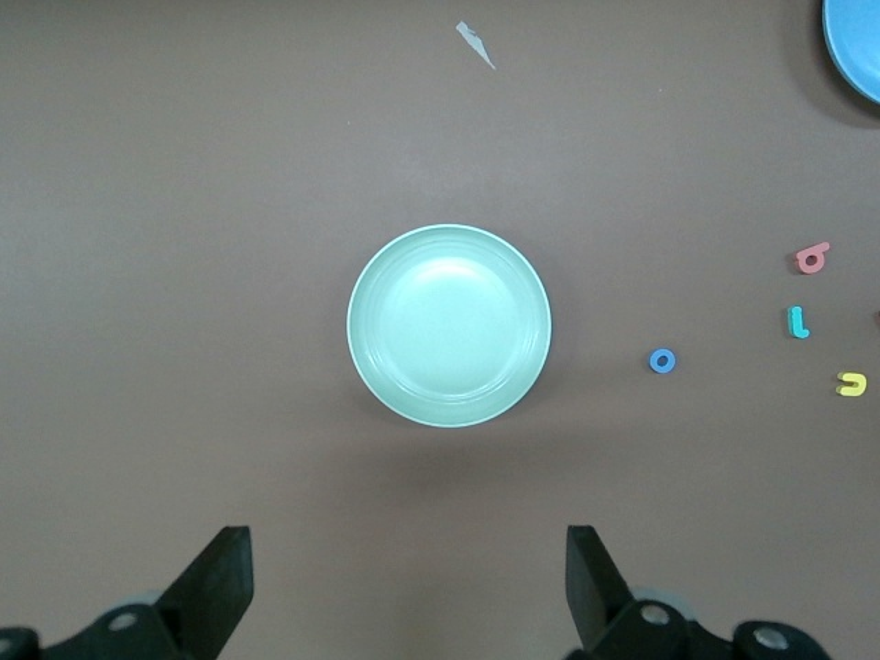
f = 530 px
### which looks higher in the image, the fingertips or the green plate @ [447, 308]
The green plate @ [447, 308].

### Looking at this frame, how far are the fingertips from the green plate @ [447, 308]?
379mm.

